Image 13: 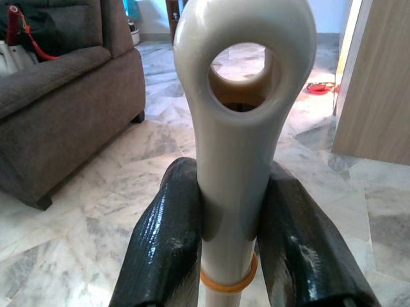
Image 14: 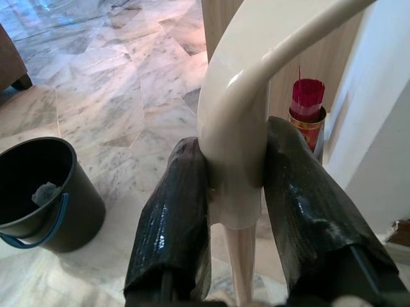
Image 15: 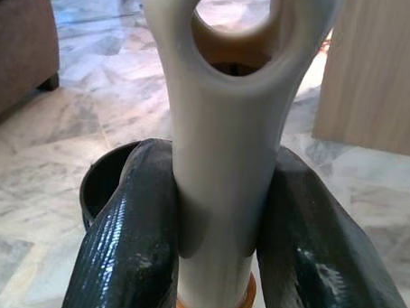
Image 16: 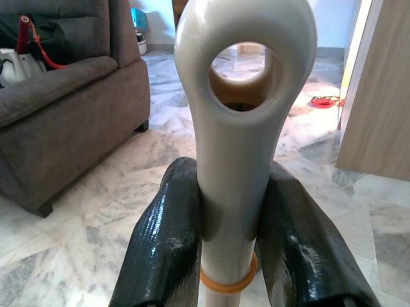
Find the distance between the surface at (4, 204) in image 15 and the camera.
1131 millimeters.

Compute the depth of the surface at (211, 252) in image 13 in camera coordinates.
88 millimeters.

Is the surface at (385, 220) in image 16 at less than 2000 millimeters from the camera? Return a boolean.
True

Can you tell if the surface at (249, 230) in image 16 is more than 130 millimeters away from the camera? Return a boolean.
False

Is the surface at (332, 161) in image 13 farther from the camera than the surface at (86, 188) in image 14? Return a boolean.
True

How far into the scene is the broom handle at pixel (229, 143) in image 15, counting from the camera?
64 millimeters.

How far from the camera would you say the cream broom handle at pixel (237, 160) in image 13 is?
65 millimeters.

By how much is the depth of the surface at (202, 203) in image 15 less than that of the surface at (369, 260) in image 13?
796 millimeters.

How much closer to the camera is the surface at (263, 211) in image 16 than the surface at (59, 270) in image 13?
850 millimeters.

